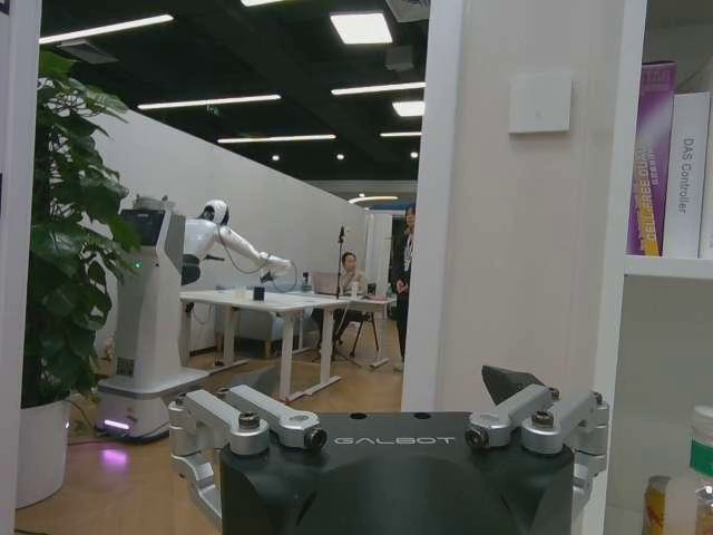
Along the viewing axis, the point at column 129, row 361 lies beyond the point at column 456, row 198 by 1.69 m.
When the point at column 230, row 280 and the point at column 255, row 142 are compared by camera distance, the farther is the point at column 255, row 142.
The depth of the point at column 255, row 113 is 7.19 m.
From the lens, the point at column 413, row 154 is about 6.68 m away.
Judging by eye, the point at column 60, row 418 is 1.85 m from the camera.
